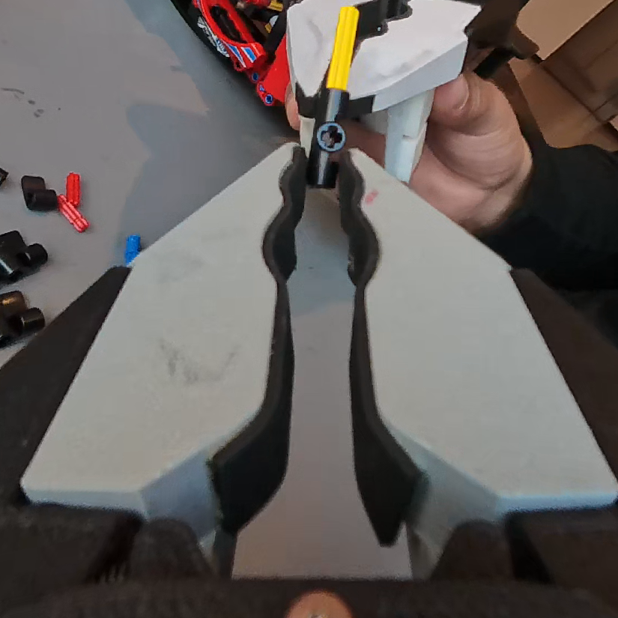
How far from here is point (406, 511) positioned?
78 mm

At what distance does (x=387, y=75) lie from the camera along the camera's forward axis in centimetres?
15.9

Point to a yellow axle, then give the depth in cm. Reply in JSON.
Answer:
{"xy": [340, 48], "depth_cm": 13.9}

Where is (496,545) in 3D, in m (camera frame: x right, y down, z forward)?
(0.018, 0.022, 0.063)

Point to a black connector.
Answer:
(326, 153)

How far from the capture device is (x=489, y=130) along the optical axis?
0.268 meters

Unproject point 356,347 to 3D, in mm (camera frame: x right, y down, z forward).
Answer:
(7, 4, 83)

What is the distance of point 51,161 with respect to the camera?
226 millimetres

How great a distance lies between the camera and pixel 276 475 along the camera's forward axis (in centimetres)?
8.2

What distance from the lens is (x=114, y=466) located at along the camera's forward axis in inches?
2.80

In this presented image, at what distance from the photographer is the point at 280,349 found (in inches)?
3.29

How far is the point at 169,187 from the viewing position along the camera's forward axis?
261 millimetres
